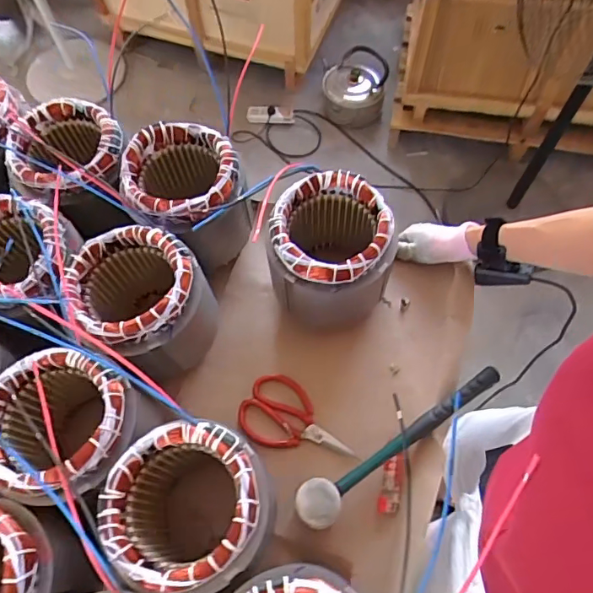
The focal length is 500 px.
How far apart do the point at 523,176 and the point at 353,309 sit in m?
1.15

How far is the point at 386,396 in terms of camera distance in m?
0.63

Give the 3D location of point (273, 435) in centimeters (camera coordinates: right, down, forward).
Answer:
(-2.8, 17.2, 61.3)

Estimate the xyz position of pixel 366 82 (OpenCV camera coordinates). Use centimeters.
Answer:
(26.4, -80.8, 187.3)

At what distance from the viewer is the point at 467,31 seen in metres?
1.42

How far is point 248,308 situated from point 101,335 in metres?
0.23

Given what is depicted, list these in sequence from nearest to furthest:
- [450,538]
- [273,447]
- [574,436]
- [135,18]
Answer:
[574,436] → [450,538] → [273,447] → [135,18]

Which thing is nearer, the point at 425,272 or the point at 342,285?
the point at 342,285

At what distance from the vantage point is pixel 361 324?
67.1cm

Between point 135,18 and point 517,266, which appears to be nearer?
point 517,266

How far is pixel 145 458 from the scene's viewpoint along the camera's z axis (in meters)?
0.48

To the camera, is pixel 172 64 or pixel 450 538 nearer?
pixel 450 538

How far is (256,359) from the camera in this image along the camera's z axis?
668 millimetres

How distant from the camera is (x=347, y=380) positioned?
639 mm

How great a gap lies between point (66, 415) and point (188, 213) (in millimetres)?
301

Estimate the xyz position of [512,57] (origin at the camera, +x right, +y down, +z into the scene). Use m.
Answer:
(0.685, -0.757, 1.573)

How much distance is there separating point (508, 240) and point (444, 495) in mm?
305

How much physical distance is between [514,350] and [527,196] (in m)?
0.51

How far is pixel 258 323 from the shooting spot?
0.69 meters

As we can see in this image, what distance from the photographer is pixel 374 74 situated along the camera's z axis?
188.8 centimetres

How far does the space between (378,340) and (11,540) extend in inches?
17.68

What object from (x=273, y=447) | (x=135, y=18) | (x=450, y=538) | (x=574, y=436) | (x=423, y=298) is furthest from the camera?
(x=135, y=18)

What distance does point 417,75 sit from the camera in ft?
5.17
